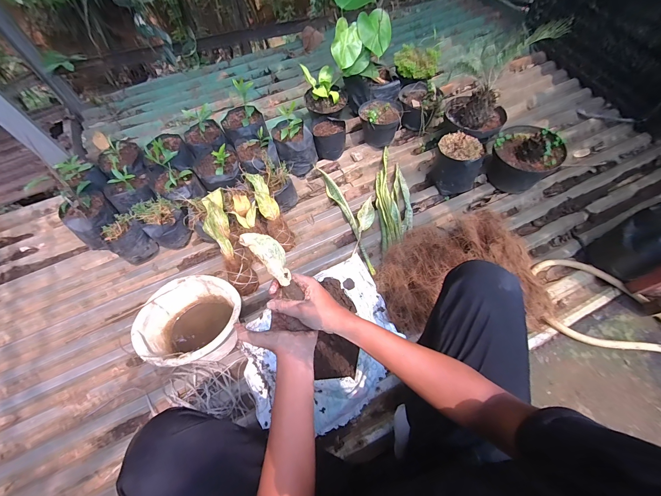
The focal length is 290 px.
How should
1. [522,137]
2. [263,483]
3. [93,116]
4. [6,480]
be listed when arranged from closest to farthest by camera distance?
1. [263,483]
2. [6,480]
3. [522,137]
4. [93,116]

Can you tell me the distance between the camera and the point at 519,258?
80.1cm

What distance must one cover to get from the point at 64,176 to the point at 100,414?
76.6 cm

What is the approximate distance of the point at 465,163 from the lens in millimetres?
921

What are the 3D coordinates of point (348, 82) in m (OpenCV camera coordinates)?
(0.075, -0.686, 1.199)

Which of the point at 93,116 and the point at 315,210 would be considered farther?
the point at 93,116

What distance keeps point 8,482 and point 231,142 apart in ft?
3.624

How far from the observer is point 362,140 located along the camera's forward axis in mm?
1249

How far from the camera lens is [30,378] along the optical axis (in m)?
0.814

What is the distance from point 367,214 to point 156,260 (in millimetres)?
760

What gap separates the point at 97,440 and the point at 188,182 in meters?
0.773

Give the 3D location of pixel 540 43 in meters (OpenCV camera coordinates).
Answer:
(1.026, -1.001, 1.410)

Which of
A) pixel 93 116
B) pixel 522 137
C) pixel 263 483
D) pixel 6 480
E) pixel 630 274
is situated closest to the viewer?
pixel 263 483

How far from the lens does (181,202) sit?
97.3 cm

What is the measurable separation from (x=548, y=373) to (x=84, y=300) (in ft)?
4.561

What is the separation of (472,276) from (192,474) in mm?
487

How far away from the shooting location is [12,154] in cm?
126.8

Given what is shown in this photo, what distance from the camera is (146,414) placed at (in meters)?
0.774

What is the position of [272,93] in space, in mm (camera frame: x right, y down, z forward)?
(-281, -755, 1406)

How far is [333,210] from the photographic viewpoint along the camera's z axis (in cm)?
105.4

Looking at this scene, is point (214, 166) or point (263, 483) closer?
point (263, 483)

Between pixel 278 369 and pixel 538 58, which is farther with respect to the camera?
pixel 538 58

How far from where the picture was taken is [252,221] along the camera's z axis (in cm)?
90.5
